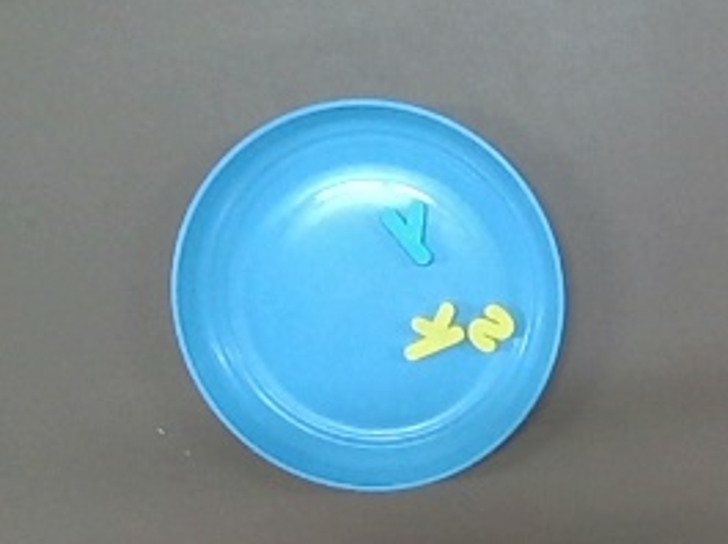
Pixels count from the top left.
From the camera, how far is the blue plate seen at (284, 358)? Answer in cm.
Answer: 57.3 cm, roughly.
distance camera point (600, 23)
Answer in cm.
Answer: Roughly 54.6 cm from the viewpoint.
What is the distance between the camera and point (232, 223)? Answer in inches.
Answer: Approximately 22.4 in.
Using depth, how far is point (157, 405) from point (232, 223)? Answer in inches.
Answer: roughly 4.2 in
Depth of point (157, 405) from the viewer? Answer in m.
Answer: I'd estimate 0.592 m.
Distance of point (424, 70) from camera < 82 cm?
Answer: yes
